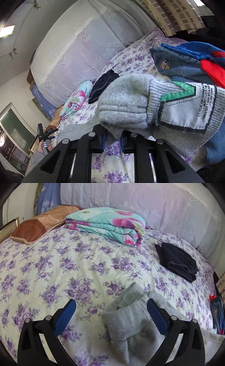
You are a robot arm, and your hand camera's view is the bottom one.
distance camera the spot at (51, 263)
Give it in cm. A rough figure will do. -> 21
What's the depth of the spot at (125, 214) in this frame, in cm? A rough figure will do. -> 45
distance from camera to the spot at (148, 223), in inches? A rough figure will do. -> 24
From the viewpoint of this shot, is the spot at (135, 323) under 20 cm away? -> Yes
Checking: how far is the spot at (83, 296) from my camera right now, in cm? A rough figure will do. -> 18
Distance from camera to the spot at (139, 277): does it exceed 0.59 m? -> No
